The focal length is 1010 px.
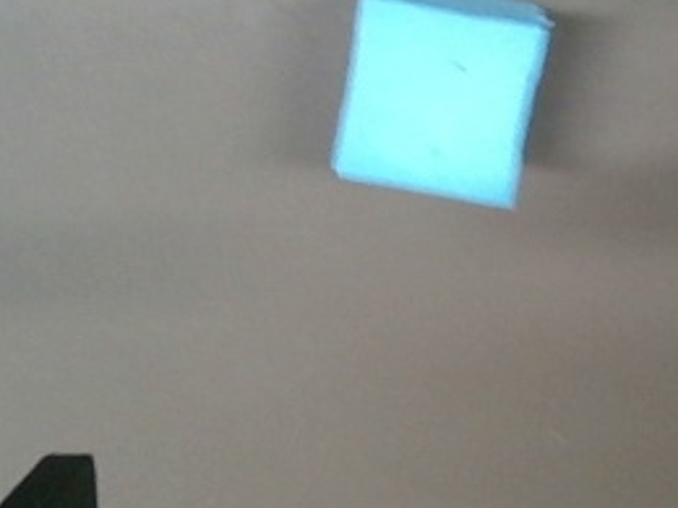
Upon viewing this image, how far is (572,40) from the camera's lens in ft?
1.193

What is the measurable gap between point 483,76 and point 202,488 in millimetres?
232

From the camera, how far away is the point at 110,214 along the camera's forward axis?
1.376 feet

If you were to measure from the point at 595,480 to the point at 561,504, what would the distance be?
1.8 cm

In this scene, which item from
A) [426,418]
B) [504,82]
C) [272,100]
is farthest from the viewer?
[426,418]

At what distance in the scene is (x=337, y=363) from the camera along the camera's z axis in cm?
42.4

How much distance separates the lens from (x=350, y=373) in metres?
0.424

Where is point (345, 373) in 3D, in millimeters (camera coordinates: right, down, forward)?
(4, 48, 425)

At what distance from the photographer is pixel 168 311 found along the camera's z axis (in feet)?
1.408

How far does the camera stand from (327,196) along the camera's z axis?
401 mm

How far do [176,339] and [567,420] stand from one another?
0.164m

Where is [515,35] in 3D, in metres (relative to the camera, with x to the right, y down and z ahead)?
(0.055, -0.069, 0.309)

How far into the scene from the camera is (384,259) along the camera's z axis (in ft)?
1.329

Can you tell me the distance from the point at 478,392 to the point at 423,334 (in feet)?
0.109

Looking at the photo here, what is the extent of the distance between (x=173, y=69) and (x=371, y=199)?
92 mm

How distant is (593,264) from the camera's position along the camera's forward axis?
391 millimetres

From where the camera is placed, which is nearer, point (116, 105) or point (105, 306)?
point (116, 105)

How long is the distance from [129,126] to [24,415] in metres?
0.138

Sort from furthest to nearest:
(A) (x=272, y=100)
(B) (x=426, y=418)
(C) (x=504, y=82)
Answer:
(B) (x=426, y=418) > (A) (x=272, y=100) > (C) (x=504, y=82)

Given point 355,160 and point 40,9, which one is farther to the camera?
point 40,9

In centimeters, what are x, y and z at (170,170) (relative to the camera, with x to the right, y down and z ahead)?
(-6.5, -3.4, 40.9)

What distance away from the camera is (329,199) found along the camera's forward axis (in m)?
0.401
